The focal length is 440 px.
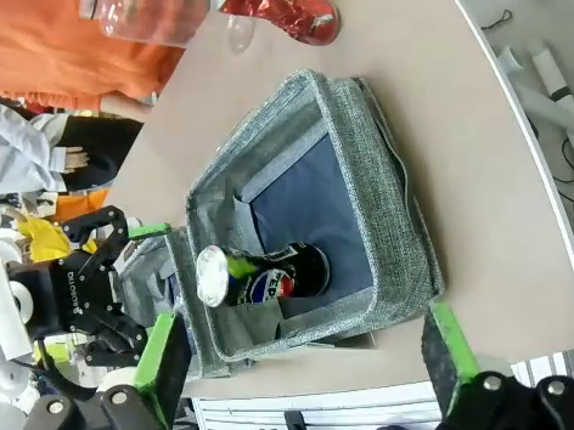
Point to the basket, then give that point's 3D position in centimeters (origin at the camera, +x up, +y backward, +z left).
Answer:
(392, 219), at (-0.3, -32.7, -7.9)

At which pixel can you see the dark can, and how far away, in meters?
(263,273), 0.422 meters

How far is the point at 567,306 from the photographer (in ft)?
0.854

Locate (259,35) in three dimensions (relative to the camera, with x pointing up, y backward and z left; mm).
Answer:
(236, -548, 37)

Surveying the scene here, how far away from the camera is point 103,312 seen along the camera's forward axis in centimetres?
37.1

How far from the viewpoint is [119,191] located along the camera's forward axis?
1121 millimetres

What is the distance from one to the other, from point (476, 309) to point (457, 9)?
244 mm

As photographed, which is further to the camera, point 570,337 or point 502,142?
point 502,142

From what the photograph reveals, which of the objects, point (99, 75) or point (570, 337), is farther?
point (99, 75)

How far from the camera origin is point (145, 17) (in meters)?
0.481

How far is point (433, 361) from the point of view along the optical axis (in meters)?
0.125

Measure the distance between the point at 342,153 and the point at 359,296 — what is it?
0.160 metres

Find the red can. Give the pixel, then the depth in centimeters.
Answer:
(275, 11), 39.5 centimeters

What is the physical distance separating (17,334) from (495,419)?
326mm

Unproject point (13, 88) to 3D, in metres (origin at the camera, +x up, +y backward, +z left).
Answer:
(0.255, -0.753, 0.559)

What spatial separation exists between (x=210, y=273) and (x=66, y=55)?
573mm

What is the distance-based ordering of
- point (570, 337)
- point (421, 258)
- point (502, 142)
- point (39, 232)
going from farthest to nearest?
point (39, 232), point (421, 258), point (502, 142), point (570, 337)

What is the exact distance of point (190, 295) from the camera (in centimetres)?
57.0

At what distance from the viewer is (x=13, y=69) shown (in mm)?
707

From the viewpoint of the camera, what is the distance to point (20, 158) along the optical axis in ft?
4.226

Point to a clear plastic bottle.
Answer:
[146,5]
